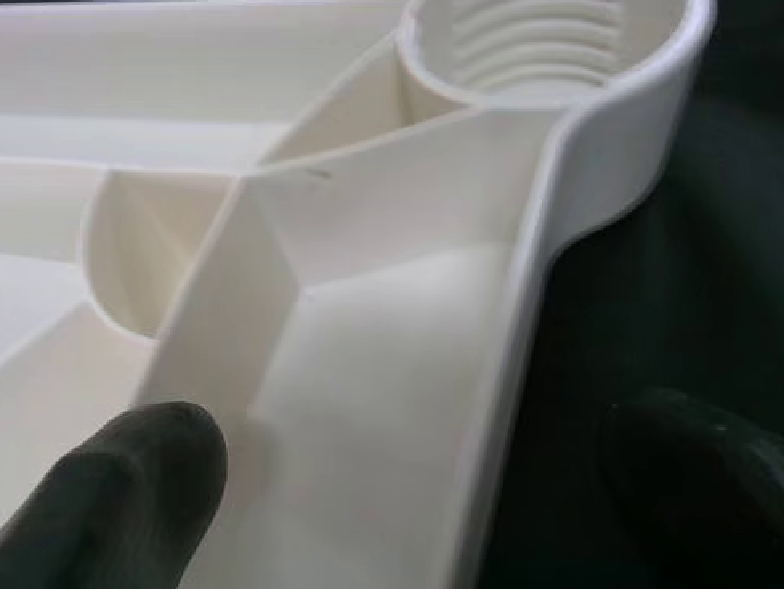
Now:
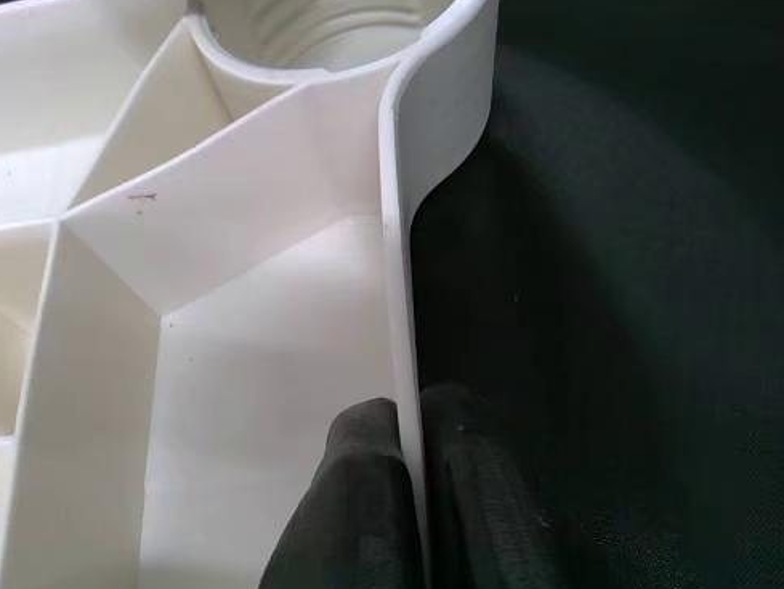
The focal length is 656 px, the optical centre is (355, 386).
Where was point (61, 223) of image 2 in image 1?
[243, 178]
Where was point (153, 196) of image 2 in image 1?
[326, 175]
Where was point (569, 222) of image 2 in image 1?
[711, 299]
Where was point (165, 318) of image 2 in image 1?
[305, 290]
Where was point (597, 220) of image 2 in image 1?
[739, 304]
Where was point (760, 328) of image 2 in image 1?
out of view
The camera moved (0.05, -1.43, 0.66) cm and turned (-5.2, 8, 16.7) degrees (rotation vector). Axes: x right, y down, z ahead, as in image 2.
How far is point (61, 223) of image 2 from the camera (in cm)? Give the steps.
Same point in image 1: (243, 178)
Lens distortion: small
Corrected for the turn = (243, 178) rotated by (5.2, -8, -16.7) degrees = (72, 159)
Disparity in y = 159 − 223 = -64 px
Pixels from centre = 159 − 386 = -227 px
Depth = (focal length × move down − pixels from centre × move ahead) / disparity = (656 × (-1.43) − (-227) × 0.66) / (-64) = (-938.08 − (-149.82)) / (-64) = -788.26 / (-64) = 12.3 cm
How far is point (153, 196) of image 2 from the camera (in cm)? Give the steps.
Same point in image 1: (326, 175)
Lens distortion: small
Corrected for the turn = (326, 175) rotated by (5.2, -8, -16.7) degrees = (159, 134)
Disparity in y = 134 − 196 = -62 px
Pixels from centre = 134 − 386 = -252 px
Depth = (focal length × move down − pixels from centre × move ahead) / disparity = (656 × (-1.43) − (-252) × 0.66) / (-62) = (-938.08 − (-166.32)) / (-62) = -771.76 / (-62) = 12.4 cm
